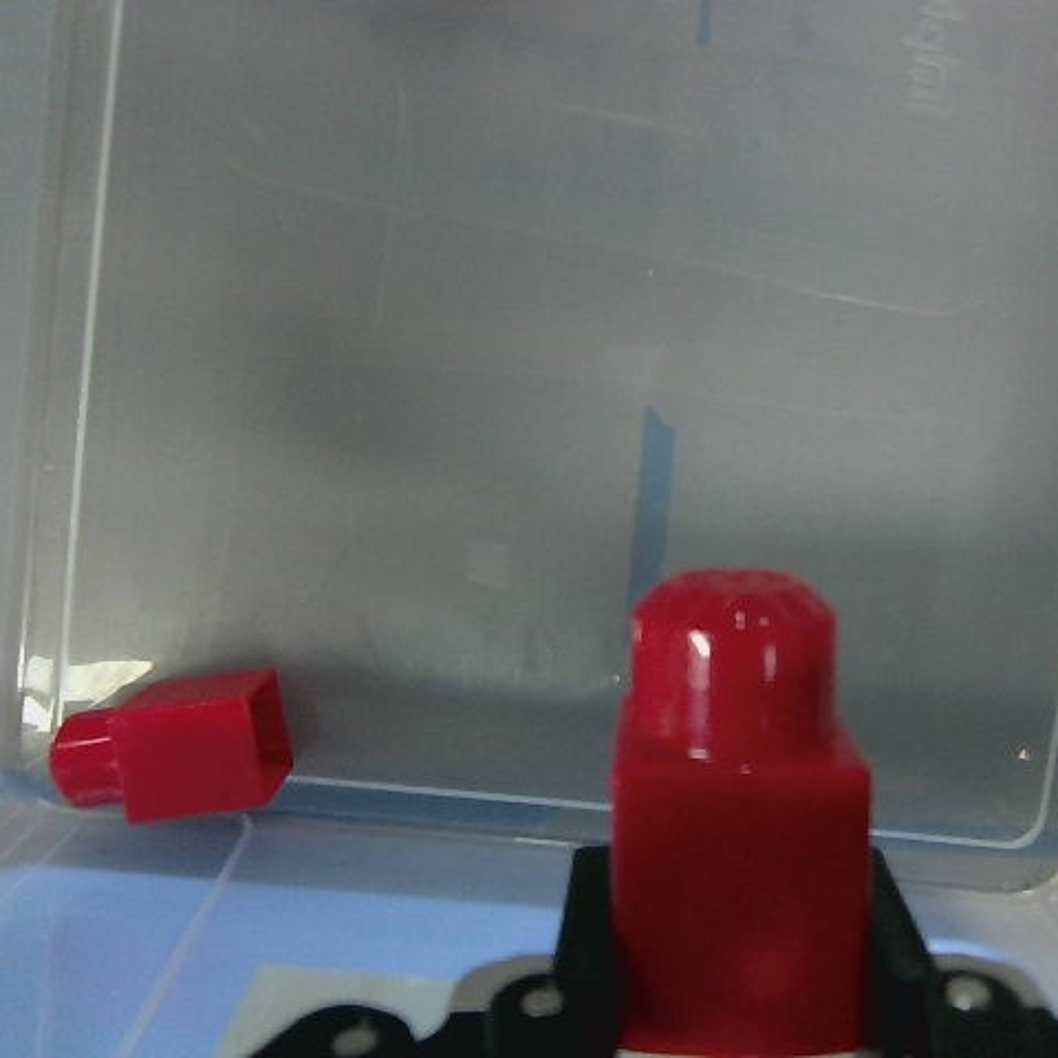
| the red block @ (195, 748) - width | 4 cm |
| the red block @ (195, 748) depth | 27 cm |
